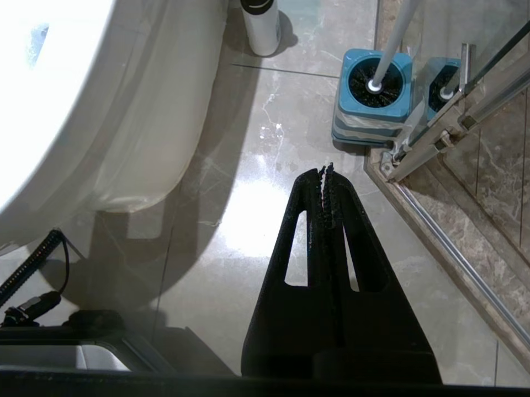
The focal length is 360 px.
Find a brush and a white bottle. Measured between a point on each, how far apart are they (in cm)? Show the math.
Brush: at (388, 54), depth ≈ 43.4 cm
White bottle: at (261, 28), depth ≈ 61.1 cm
Gap in the image plane ≈ 20.5 cm
Depth gap = 61.1 − 43.4 = 17.7 cm
Straight-line distance = √(gap in the image plane² + depth gap²) = √(20.5² + 17.7²) = 27.1 cm
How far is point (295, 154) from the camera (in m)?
0.671
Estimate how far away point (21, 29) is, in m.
0.465
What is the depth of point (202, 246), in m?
0.649
